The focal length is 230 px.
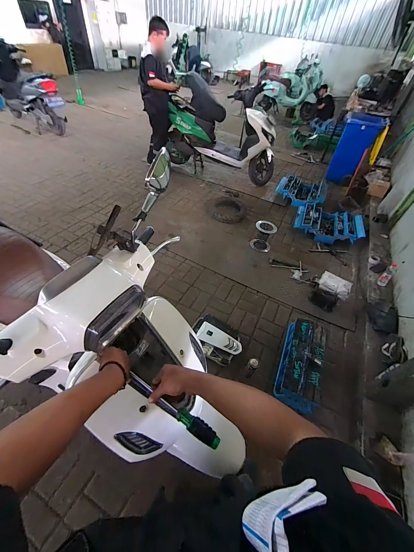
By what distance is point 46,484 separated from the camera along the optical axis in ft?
3.552

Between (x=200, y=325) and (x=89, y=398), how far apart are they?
1.331 m

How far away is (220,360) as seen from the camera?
1.533 m

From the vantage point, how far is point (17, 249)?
1.001m

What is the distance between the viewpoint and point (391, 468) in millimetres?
1088

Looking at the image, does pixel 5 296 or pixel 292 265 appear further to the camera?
pixel 292 265

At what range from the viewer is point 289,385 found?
4.345 ft

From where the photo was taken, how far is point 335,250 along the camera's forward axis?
98.35 inches

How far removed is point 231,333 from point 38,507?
1.302 m

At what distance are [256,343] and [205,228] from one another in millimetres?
1491

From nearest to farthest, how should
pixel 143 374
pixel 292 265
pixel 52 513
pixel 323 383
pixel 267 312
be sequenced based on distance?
pixel 143 374
pixel 52 513
pixel 323 383
pixel 267 312
pixel 292 265

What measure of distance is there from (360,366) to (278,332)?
1.818ft

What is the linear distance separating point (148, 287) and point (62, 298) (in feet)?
5.338

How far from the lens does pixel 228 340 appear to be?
5.248 ft

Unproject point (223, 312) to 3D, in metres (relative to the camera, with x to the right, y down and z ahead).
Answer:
(0.133, 0.294, 1.868)

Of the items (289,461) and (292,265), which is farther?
(292,265)

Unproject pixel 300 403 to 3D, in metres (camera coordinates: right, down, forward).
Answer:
(0.505, 0.688, 1.247)

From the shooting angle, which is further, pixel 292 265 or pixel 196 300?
pixel 292 265

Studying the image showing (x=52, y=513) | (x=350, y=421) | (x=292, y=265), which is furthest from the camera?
(x=292, y=265)

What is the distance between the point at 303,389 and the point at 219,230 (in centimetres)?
186.0

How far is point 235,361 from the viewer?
4.912 ft

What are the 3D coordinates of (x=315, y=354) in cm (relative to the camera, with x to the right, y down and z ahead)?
(68.2, 49.1, 144.5)

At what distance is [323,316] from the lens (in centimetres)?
193.3
